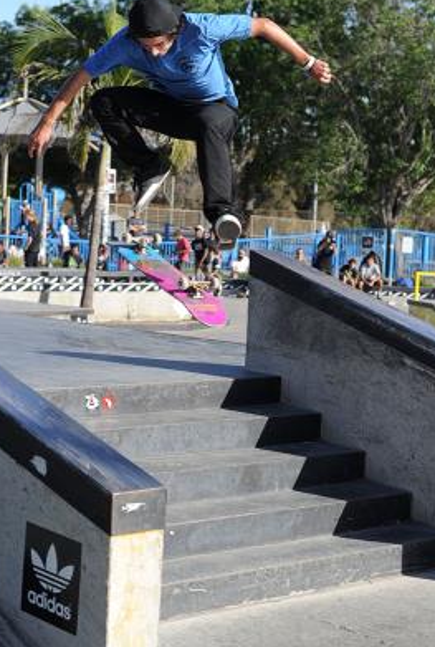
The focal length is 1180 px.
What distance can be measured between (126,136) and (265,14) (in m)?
41.5

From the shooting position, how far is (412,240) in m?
33.3

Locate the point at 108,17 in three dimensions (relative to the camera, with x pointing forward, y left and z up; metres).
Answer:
(19.42, 1.80, 5.04)

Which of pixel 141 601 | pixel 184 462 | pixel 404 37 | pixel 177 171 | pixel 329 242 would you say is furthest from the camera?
pixel 404 37

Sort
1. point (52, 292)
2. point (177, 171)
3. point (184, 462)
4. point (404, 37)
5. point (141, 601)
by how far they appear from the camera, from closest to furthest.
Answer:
point (141, 601)
point (184, 462)
point (177, 171)
point (52, 292)
point (404, 37)

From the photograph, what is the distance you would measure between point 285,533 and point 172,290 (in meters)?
4.59

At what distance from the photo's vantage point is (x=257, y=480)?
19.2 ft

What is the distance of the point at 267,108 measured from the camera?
46.7 metres

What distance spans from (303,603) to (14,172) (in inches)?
1821

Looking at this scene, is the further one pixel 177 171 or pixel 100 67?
pixel 177 171

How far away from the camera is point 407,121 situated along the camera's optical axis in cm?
4467

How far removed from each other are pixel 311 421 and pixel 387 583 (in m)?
1.25

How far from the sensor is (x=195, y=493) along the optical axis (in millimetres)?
5600

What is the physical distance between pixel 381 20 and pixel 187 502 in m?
40.9

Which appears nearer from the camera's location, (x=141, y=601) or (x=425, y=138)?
(x=141, y=601)

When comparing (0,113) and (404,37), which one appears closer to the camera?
(0,113)

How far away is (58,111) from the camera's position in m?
6.74

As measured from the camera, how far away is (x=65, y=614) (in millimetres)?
3912

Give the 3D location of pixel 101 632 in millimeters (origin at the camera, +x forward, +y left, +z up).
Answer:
(3735, 369, -986)

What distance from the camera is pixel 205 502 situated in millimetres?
5555

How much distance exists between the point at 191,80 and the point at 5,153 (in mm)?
25188

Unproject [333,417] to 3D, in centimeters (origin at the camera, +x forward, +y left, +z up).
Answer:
(665, -65, -53)

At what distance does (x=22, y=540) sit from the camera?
4.11 m
